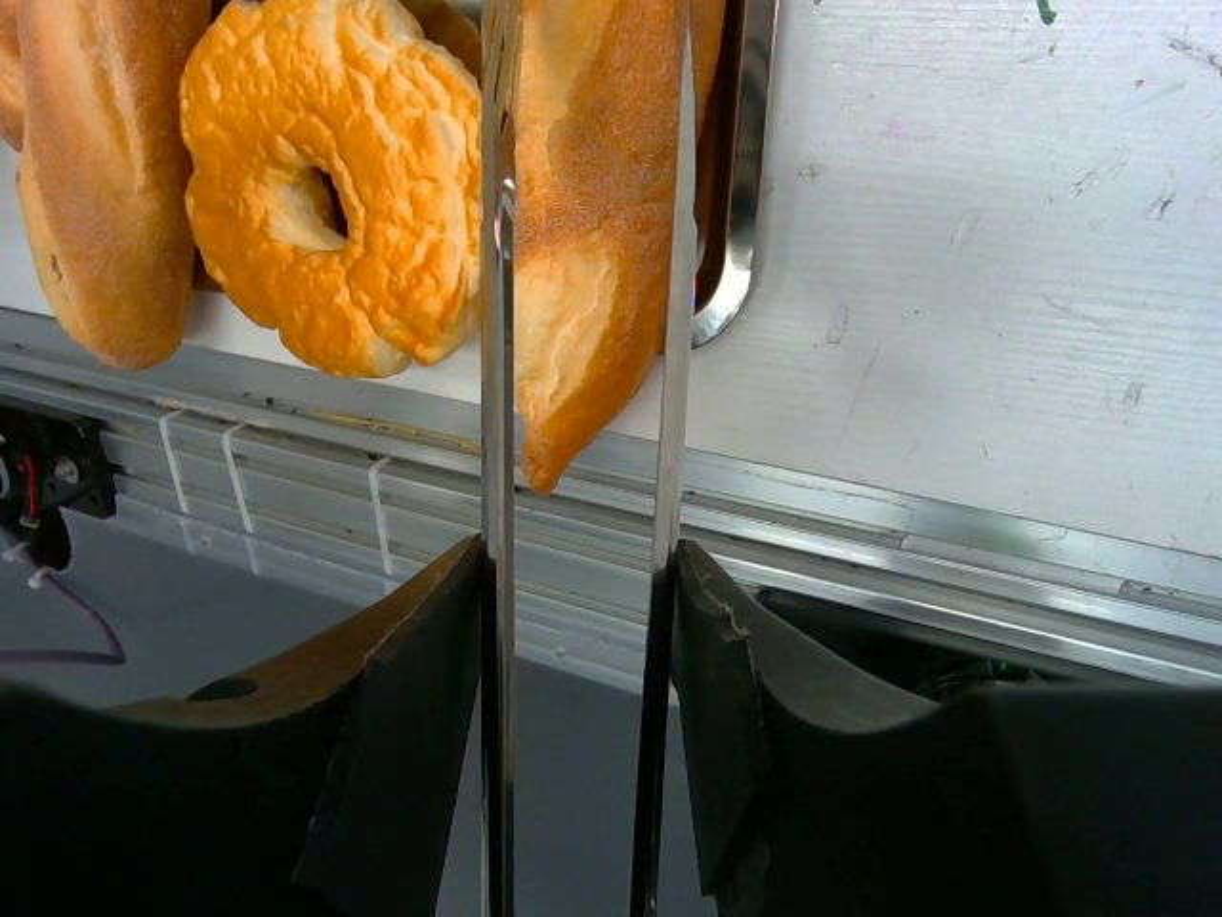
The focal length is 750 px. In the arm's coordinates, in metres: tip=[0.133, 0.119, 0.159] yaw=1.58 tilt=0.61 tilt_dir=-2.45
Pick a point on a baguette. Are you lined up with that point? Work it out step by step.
Baguette: pixel (104, 170)
Spot straight below the gripper: (760, 360)
Gap right in the image: about -0.250 m
Gap up in the image: about 0.062 m
Image right, in the arm's axes = (cos(yaw), sin(yaw)) = (cos(1.58), sin(1.58)) = (-0.009, 1.000)
Image up, in the arm's axes = (-sin(yaw), cos(yaw)) = (-1.000, -0.009)
Move = gap right * image right + gap up * image up = -0.250 * (-0.009, 1.000) + 0.062 * (-1.000, -0.009) = (-0.060, -0.251) m
Target = tip + move = (0.133, 0.119) + (-0.060, -0.251) = (0.073, -0.132) m
Length of the move = sqrt((-0.060)^2 + (-0.251)^2) = 0.258 m
Lined up (within 0.02 m)? 0.258 >= 0.02, so no
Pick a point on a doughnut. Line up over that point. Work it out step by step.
Doughnut: pixel (302, 90)
Spot straight below the gripper: (760, 360)
Gap right in the image: about -0.154 m
Gap up in the image: about 0.089 m
Image right, in the arm's axes = (cos(yaw), sin(yaw)) = (cos(1.58), sin(1.58)) = (-0.009, 1.000)
Image up, in the arm's axes = (-sin(yaw), cos(yaw)) = (-1.000, -0.009)
Move = gap right * image right + gap up * image up = -0.154 * (-0.009, 1.000) + 0.089 * (-1.000, -0.009) = (-0.088, -0.155) m
Target = tip + move = (0.133, 0.119) + (-0.088, -0.155) = (0.045, -0.036) m
Length of the move = sqrt((-0.088)^2 + (-0.155)^2) = 0.178 m
Already lined up (within 0.02 m)? 0.178 >= 0.02, so no
